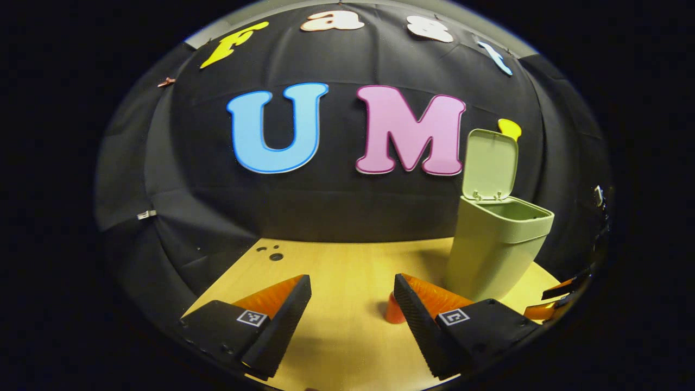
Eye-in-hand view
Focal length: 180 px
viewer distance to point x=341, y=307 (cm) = 34.8
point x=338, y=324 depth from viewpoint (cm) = 29.1
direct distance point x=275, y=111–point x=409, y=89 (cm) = 41.3
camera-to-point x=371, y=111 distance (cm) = 43.3
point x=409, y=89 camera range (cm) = 39.9
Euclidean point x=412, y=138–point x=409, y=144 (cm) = 2.4
